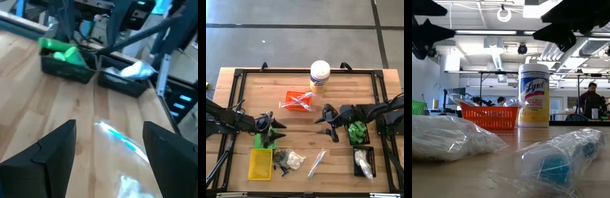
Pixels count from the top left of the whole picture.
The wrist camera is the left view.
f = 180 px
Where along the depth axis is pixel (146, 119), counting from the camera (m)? Looks like 0.468 meters.
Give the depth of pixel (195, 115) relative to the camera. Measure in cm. About 265.1 centimeters from the camera.
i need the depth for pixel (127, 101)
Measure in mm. Looks like 510 millimeters.
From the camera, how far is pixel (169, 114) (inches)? 21.1 inches or so.
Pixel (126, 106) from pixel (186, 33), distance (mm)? I get 361 millimeters.
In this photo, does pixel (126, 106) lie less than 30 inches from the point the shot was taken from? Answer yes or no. yes
